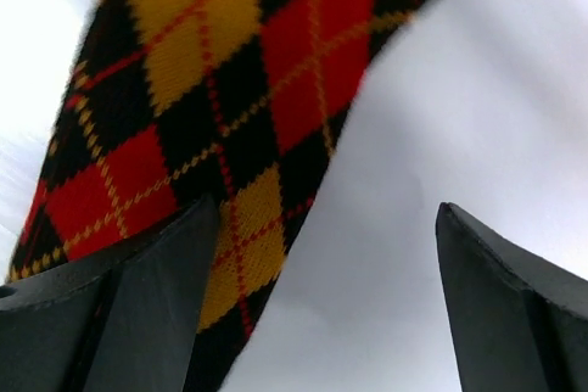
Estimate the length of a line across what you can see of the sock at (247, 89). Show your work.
True size ≈ 7.9 cm
Edge pixels: (99, 5), (336, 140)
Apparent size = √((336 − 99)² + (140 − 5)²) = 273 px
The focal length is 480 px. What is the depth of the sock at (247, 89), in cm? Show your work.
Distance from the camera = focal length × true size / apparent size = 480 × 7.9 / 273 = 13.9 cm
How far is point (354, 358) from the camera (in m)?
0.19
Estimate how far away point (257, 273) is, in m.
0.17
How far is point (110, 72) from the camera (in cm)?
13.1
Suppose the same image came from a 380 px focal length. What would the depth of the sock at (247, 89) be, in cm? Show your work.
Distance from the camera = focal length × true size / apparent size = 380 × 7.9 / 273 = 11.0 cm
